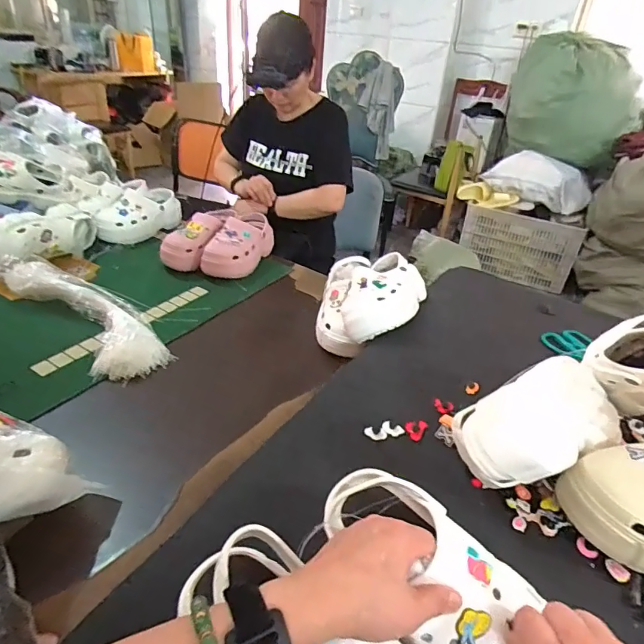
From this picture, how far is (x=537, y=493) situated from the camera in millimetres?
547

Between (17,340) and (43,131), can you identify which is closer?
(17,340)

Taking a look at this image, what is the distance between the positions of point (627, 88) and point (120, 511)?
9.249 feet

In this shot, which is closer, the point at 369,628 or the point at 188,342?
the point at 369,628

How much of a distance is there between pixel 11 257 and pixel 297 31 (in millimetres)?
846

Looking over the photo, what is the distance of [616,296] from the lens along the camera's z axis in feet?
7.423

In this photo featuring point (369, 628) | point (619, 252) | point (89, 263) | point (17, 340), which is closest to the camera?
point (369, 628)

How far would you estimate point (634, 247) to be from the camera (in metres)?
2.149

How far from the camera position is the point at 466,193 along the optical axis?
102.56 inches

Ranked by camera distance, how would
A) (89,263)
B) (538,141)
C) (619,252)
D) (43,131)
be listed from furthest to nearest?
(538,141)
(619,252)
(43,131)
(89,263)

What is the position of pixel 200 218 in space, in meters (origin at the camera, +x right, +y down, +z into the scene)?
(-0.307, -0.262, 1.162)

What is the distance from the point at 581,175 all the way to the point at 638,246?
0.521m

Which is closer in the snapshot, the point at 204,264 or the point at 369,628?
the point at 369,628

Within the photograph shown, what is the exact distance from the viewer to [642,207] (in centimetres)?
208.8

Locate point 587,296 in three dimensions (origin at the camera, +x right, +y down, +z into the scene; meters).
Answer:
(1.371, -0.134, 2.375)

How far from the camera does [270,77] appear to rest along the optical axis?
1147mm

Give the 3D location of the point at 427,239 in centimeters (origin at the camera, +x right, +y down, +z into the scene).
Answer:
(34.4, -26.8, 150.0)

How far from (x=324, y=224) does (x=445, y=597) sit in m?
1.295

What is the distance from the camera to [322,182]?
138.8 cm

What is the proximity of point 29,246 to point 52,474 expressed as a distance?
26.58 inches

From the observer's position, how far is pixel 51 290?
3.048 feet

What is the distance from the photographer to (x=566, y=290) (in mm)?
2544

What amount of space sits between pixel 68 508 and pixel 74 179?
1.016 m
